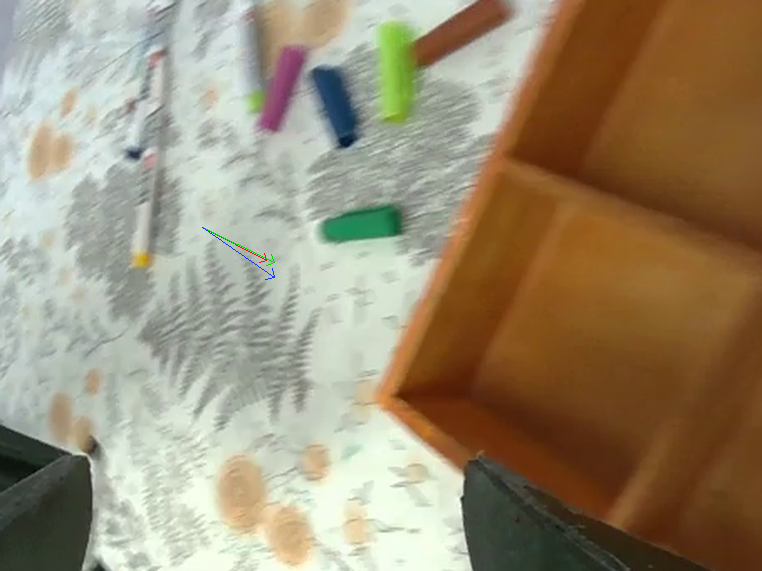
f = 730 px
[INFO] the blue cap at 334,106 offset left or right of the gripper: 25mm to the right
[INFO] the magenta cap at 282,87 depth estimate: 360mm
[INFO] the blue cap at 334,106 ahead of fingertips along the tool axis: 225mm
